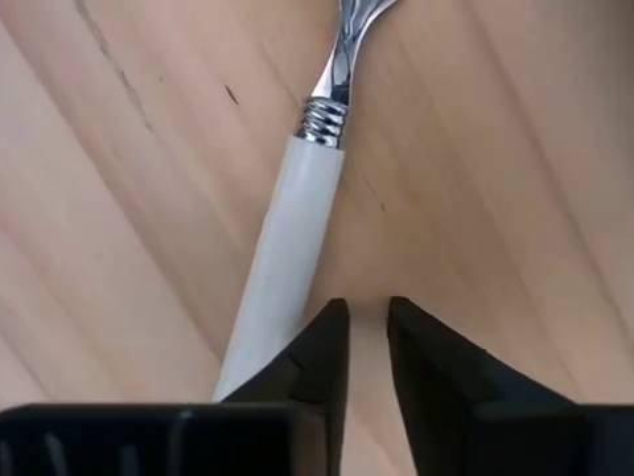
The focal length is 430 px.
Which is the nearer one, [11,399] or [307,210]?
[307,210]

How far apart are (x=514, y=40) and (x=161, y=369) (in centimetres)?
12.4

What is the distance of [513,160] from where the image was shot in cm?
9.8

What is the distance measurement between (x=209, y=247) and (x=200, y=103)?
3.6 cm

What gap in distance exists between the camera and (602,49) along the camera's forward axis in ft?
0.30

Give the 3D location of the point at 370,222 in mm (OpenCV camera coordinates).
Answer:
(13, -4, 106)

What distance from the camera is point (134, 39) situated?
0.340ft

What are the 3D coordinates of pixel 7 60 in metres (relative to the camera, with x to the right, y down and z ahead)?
(-0.077, -0.044, 0.109)

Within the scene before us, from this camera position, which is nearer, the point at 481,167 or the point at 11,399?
the point at 481,167

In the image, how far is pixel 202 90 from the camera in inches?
4.11

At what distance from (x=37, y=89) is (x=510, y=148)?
117mm

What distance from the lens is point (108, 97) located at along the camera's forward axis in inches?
4.24

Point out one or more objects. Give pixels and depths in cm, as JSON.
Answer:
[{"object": "white-handled fork", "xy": [296, 226], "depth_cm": 10.1}]

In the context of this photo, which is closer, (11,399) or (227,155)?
(227,155)

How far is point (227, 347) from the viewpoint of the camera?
0.388 feet

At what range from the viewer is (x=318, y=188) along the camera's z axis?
0.328 ft

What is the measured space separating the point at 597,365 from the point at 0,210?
164 millimetres

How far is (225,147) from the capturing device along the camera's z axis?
0.350 ft
